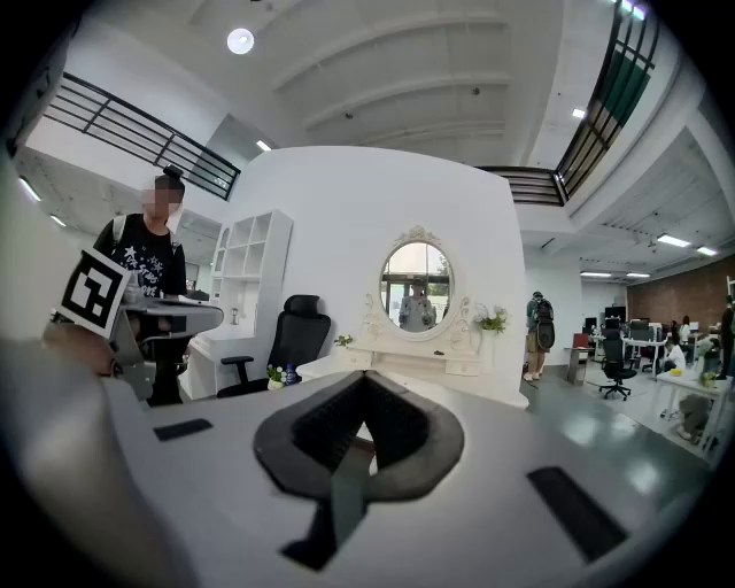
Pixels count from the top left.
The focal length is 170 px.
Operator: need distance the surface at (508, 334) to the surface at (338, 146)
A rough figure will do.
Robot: 2.3 m
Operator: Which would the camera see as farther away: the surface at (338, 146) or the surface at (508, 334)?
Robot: the surface at (338, 146)
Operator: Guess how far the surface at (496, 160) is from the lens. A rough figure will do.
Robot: 3.2 m
